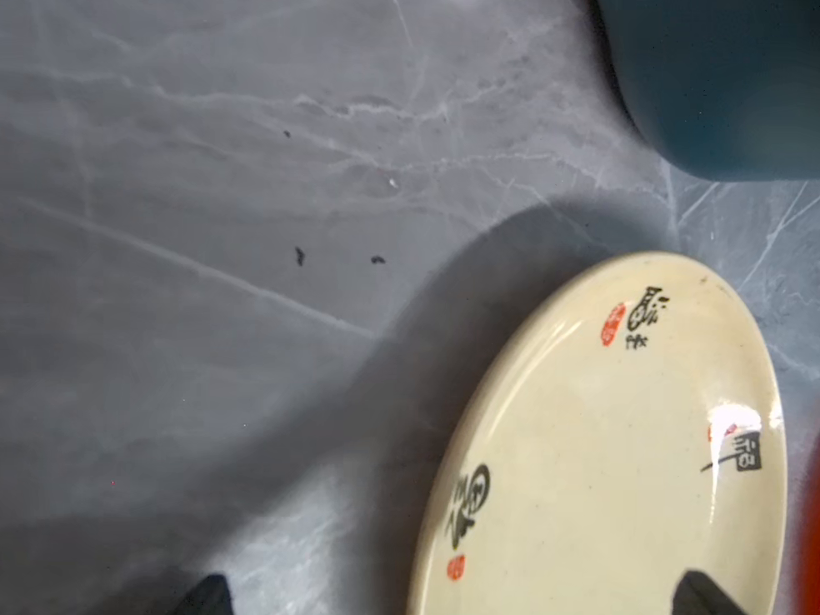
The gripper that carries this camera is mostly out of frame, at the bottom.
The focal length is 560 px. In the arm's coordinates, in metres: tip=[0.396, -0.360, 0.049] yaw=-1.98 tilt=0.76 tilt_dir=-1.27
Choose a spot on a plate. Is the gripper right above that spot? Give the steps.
Plate: at (587, 490)
Spot straight below the gripper: (362, 541)
Offset right in the image ~ 0.068 m
Offset up in the image ~ -0.002 m
Image right, in the arm's axes = (cos(yaw), sin(yaw)) = (cos(-1.98), sin(-1.98)) = (-0.398, -0.917)
Image up, in the arm's axes = (-sin(yaw), cos(yaw)) = (0.917, -0.398)
Move = offset right * image right + offset up * image up = 0.068 * (-0.398, -0.917) + (-0.002) * (0.917, -0.398) = (-0.029, -0.062) m
New position = tip + move = (0.396, -0.360) + (-0.029, -0.062) = (0.367, -0.422) m
Distance to move = sqrt((-0.029)**2 + (-0.062)**2) = 0.068 m
Lined up (within 0.02 m)? 0.068 >= 0.02, so no
